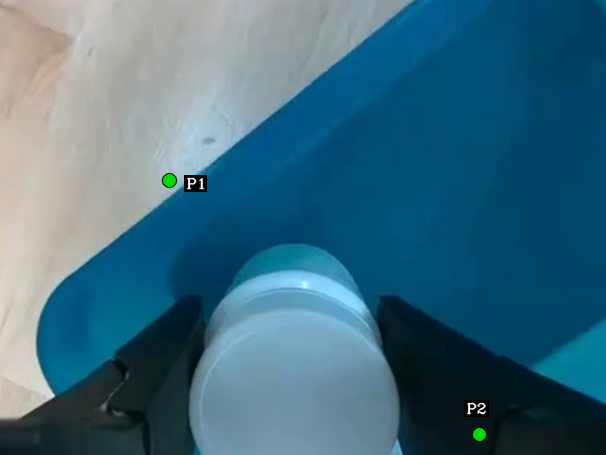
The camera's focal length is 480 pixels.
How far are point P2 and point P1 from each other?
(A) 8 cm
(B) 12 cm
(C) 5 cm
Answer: B
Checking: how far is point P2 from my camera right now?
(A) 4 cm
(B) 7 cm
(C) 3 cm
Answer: B
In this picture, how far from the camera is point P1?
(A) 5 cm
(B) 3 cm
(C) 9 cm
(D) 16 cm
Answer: D
